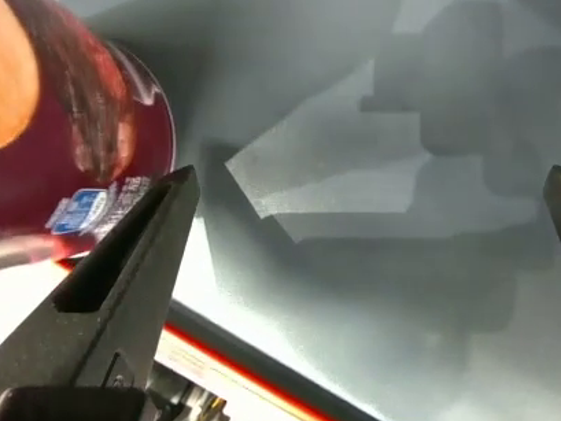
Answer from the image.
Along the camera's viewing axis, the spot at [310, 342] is 6 in out.
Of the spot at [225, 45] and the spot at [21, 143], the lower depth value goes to the spot at [21, 143].
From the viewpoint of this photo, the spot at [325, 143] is 6 in away.
